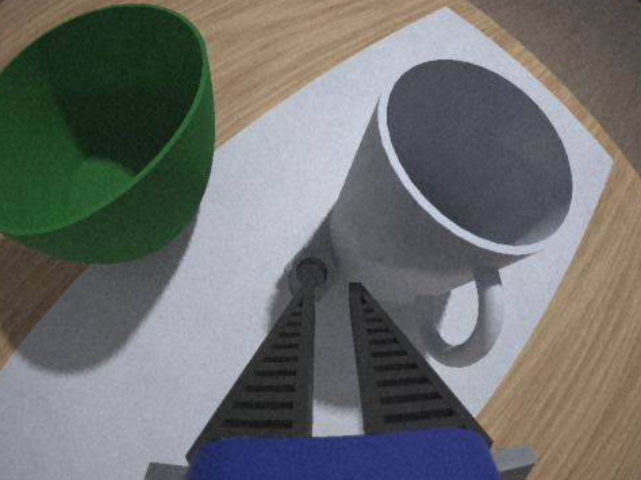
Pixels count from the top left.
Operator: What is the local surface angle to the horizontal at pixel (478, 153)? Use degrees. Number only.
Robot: 90
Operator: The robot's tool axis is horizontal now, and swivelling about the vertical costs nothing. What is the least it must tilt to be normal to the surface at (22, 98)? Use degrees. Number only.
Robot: 2
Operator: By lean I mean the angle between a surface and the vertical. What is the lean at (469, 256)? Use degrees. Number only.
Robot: 0
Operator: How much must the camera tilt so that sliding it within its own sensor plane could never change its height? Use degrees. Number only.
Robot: 20
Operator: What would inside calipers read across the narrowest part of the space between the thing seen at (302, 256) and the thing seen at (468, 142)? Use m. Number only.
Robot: 0.006
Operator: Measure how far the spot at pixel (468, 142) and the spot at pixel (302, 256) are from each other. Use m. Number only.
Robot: 0.109
